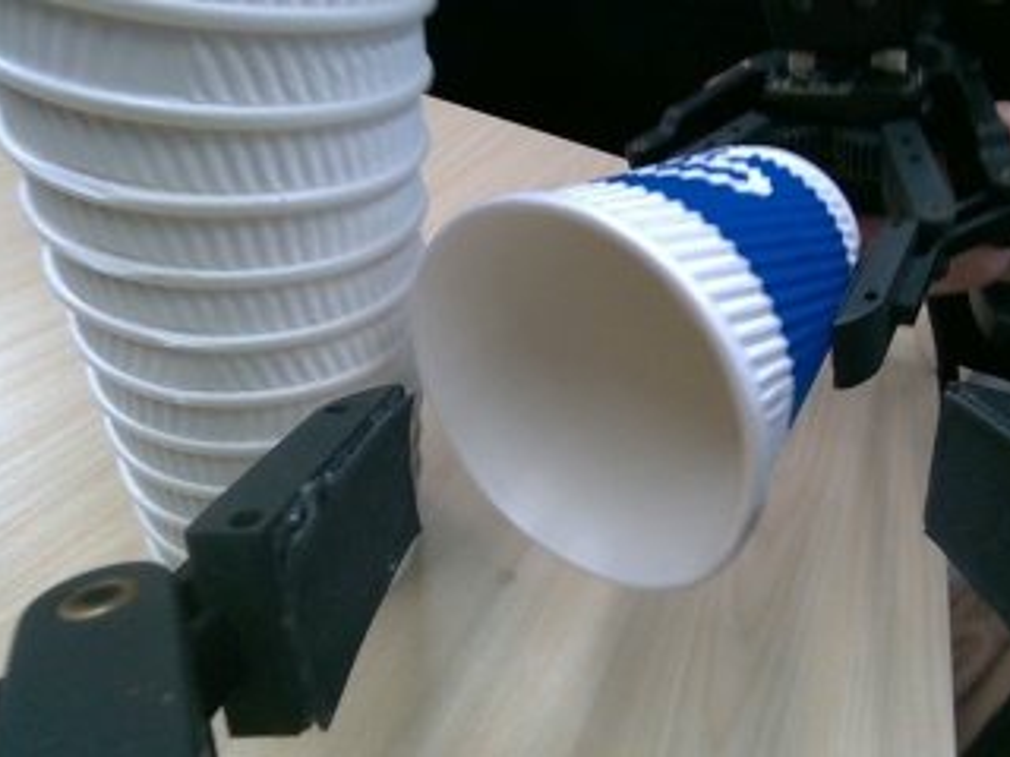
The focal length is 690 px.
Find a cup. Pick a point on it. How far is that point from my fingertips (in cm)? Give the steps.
Where the fingertips would meet: at (664, 424), depth ≈ 11.4 cm
Cup: at (626, 301), depth ≈ 11.1 cm
Forward = object depth - fingertip depth = 11.1 - 11.4 = -0.3 cm
Right of the fingertips ≈ -0.6 cm
Down from the fingertips ≈ -2.0 cm
Distance = √(forward² + right² + down²) = √((-0.3)² + (-0.6)² + (-2.0)²) = 2.1 cm
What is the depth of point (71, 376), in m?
0.261
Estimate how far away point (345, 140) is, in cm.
12.4
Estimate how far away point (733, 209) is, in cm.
12.5
